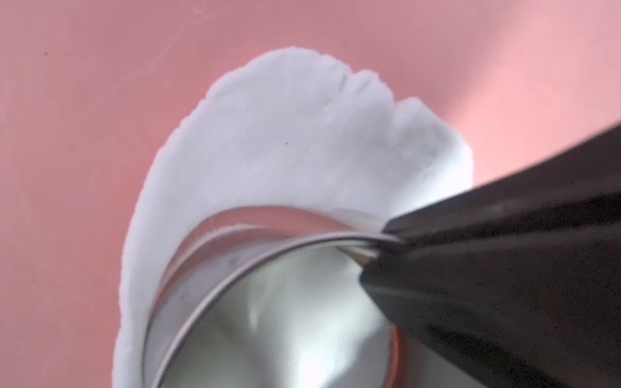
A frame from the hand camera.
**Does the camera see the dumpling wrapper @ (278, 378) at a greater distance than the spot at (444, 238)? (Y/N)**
Y.

